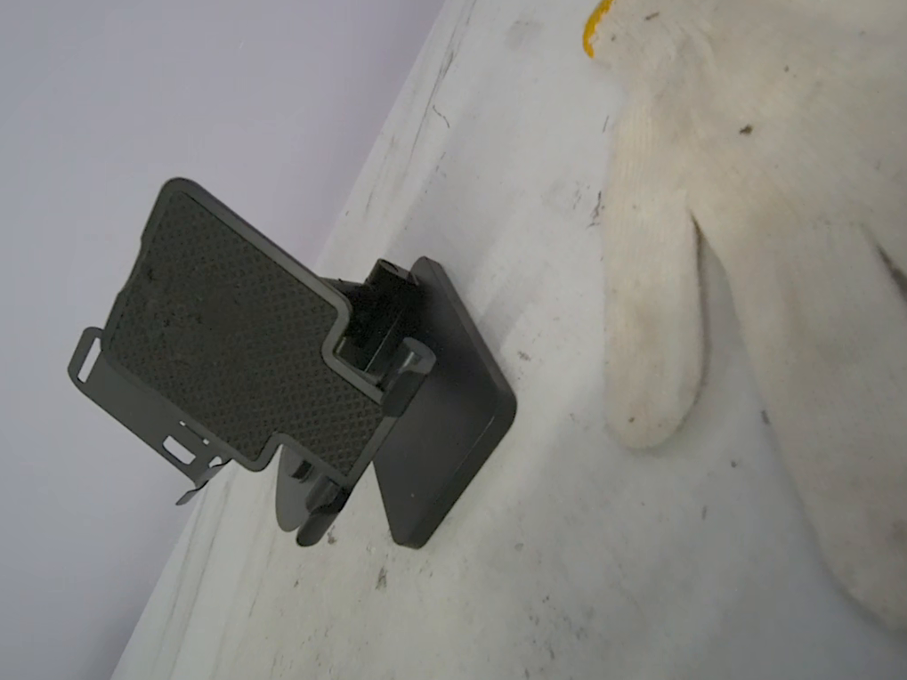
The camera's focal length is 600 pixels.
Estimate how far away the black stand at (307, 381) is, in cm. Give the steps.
Actual span ≈ 13.2 cm
Opposite edges: (112, 309), (492, 449)
Span in pixels = √((492 - 112)² + (449 - 309)²) = 405 px
Distance = focal length · actual span / span in pixels = 600 · 13.2 / 405 = 19.6 cm
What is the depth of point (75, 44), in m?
0.360
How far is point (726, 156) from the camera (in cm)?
15.2
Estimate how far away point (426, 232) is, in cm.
30.3
